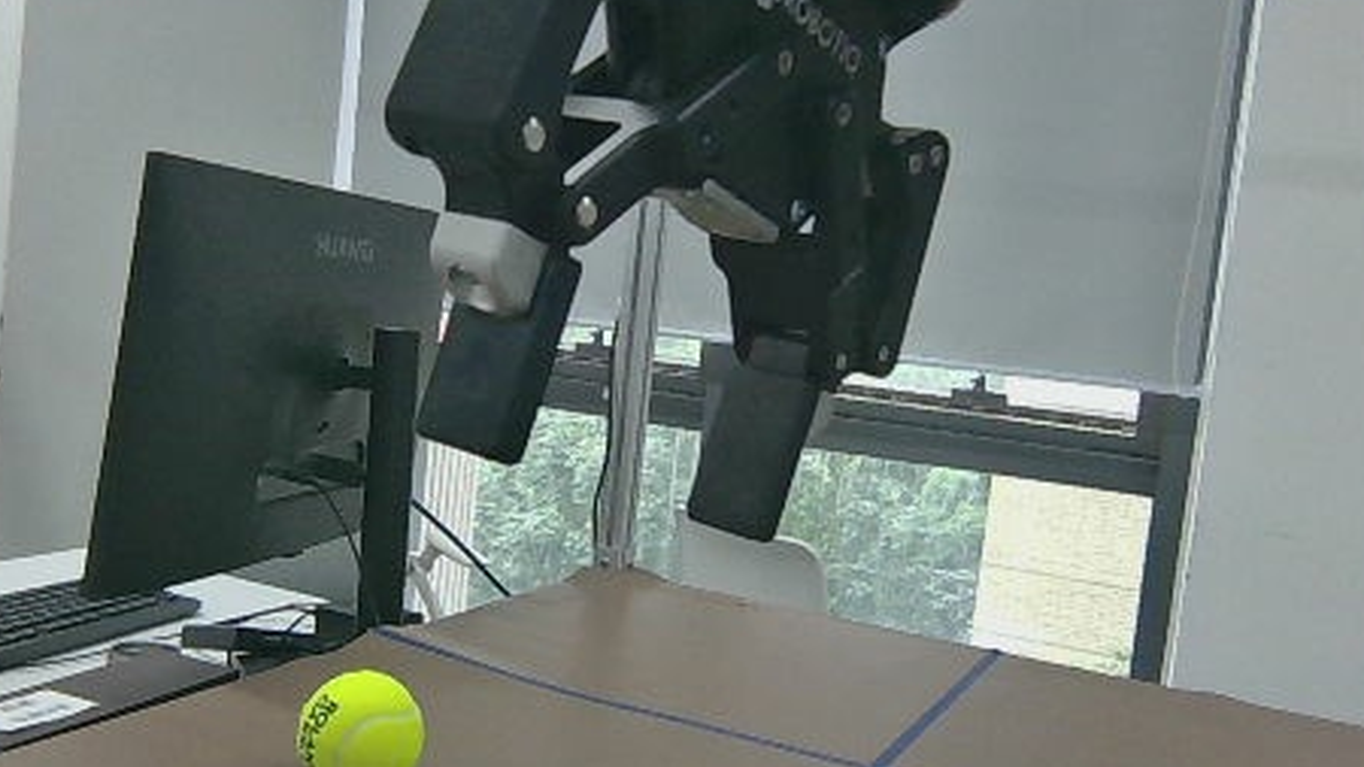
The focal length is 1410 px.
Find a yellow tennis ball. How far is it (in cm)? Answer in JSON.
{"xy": [362, 735], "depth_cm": 74.7}
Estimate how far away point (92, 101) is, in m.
2.38
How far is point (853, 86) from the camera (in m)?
0.30
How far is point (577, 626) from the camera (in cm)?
116.8
